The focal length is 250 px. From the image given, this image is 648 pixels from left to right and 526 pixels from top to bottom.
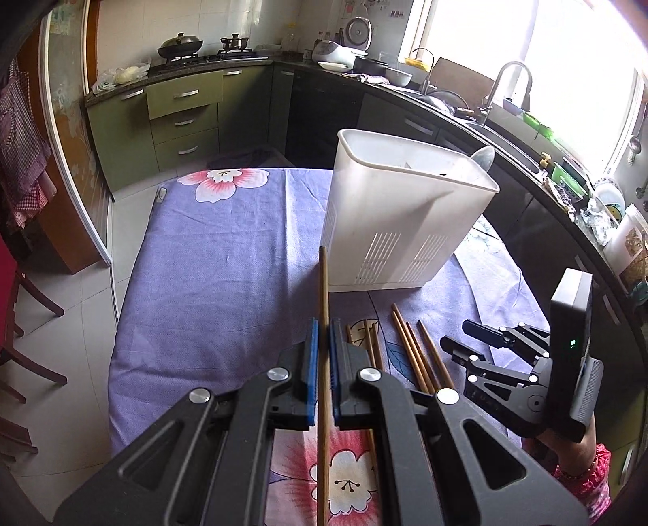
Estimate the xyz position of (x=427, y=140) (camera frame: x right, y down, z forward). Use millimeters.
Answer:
(389, -463, 780)

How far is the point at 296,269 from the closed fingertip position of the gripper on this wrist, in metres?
0.15

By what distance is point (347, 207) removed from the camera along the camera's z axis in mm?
176

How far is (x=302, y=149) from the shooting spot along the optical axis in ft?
4.83

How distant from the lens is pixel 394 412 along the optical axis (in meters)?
0.06

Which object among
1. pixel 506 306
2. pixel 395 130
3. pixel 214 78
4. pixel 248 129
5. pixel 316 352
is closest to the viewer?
pixel 316 352

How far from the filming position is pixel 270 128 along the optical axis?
64.90 inches

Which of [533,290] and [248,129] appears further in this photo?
[248,129]

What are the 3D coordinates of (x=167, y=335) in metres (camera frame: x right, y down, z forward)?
(-0.152, 0.069, 0.205)

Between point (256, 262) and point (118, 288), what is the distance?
1.15m

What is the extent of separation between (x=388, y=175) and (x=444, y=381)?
0.680ft

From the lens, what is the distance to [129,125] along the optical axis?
98.2cm

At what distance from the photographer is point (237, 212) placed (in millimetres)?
327

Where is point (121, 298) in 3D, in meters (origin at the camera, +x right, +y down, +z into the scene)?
(-0.963, 0.160, 0.905)

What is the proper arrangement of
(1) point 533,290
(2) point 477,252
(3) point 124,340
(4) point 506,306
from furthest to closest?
1. (1) point 533,290
2. (2) point 477,252
3. (4) point 506,306
4. (3) point 124,340

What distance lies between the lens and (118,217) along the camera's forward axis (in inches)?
47.40

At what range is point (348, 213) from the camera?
0.18 meters

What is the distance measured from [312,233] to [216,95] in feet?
4.73

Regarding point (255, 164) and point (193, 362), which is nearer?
point (193, 362)

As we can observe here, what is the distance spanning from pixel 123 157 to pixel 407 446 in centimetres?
182.9

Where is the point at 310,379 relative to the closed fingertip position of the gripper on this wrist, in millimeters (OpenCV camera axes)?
(-3, 4, -53)

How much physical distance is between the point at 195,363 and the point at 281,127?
171.1cm

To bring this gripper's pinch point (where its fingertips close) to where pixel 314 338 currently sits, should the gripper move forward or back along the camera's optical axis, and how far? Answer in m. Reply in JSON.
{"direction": "back", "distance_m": 0.029}

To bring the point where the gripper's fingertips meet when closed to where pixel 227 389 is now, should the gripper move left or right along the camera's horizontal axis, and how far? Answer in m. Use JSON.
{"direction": "left", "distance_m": 0.082}

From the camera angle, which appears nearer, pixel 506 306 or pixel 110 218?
pixel 506 306

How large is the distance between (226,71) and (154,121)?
54.2cm

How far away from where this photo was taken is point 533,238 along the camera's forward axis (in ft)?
1.91
